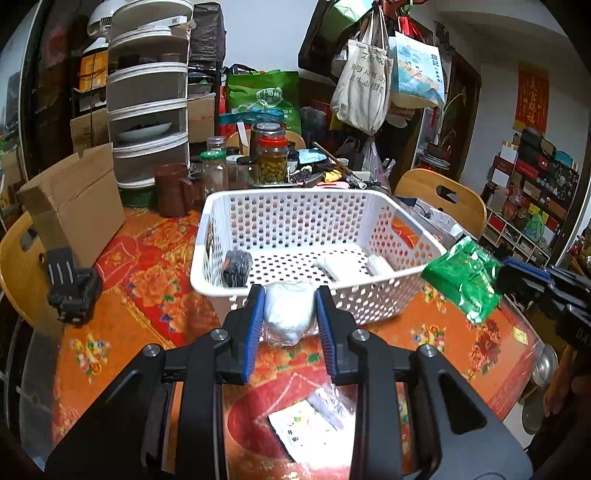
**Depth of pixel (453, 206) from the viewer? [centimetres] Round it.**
~69 centimeters.

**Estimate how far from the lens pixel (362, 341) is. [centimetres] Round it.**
~7 centimeters.

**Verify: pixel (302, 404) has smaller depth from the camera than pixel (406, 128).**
Yep.

